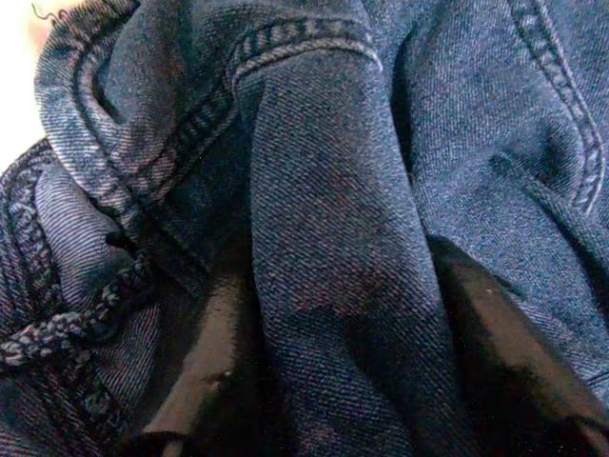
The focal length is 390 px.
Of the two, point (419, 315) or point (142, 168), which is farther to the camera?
point (142, 168)

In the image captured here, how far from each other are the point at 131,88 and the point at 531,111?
3.85 inches

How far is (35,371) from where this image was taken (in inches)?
3.03

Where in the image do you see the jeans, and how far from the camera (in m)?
(332, 144), 0.067 m

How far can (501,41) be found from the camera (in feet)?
0.305

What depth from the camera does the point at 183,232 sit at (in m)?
0.092

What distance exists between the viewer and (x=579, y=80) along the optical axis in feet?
0.331

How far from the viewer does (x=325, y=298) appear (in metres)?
0.065

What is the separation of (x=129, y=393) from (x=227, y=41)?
78 millimetres

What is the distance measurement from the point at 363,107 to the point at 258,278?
0.116ft

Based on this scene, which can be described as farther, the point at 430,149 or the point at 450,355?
the point at 430,149

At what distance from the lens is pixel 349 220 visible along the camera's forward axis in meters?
0.065

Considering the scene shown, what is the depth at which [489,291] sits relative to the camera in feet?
0.216

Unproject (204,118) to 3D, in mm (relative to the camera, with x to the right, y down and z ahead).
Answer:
(-23, -24, 88)

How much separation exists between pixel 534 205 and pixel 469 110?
0.116 feet

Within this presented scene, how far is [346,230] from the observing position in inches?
2.57

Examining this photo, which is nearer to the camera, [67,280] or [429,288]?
[429,288]

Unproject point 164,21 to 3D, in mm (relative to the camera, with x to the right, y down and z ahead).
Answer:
(-31, -45, 86)
